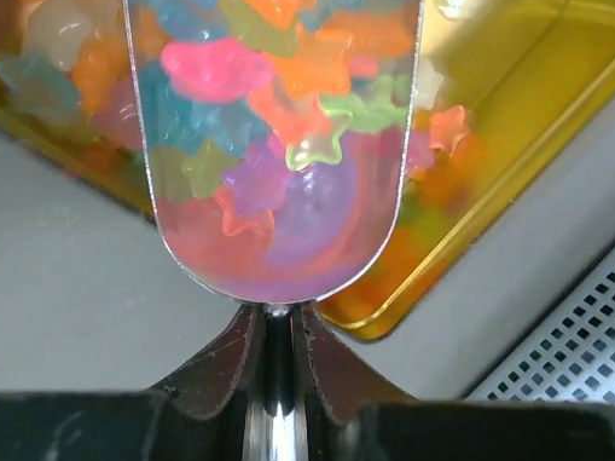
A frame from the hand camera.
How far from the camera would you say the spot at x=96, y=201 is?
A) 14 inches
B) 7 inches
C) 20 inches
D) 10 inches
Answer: B)
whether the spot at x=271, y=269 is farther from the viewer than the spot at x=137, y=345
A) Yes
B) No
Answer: B)
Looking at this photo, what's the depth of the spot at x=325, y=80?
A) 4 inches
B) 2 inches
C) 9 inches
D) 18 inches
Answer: A)
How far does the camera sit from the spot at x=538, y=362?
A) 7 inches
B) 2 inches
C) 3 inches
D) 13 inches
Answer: D)
